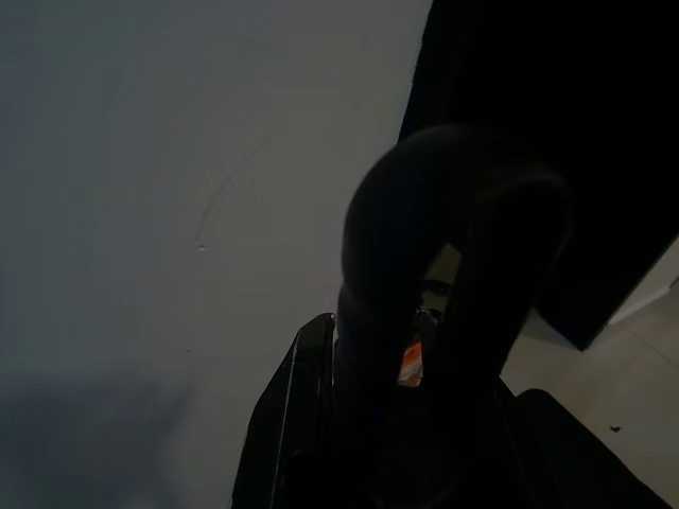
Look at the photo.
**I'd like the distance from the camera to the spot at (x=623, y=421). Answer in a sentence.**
Its depth is about 89.3 centimetres.

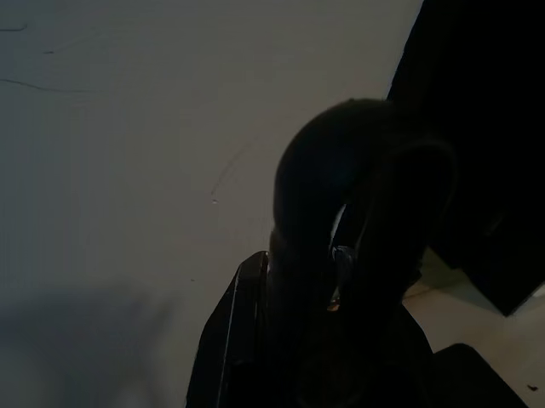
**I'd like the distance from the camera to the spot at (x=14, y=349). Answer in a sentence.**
Its depth is about 26.4 centimetres.

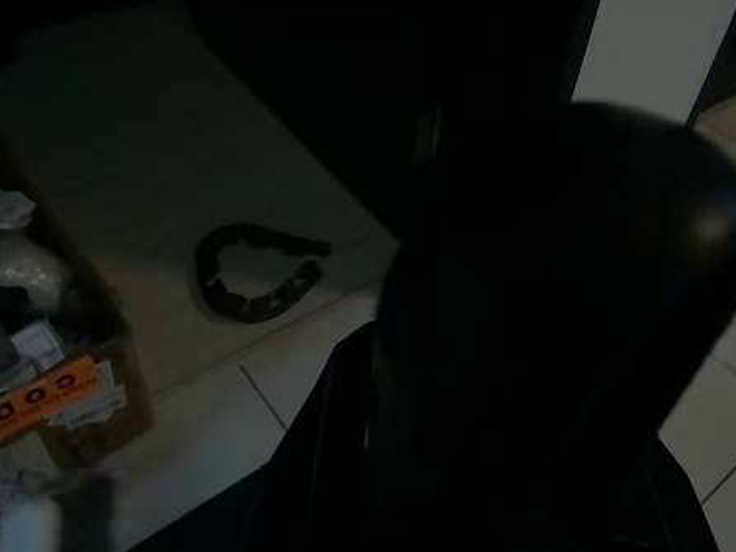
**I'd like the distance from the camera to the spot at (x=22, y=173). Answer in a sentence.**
Its depth is about 82.8 centimetres.

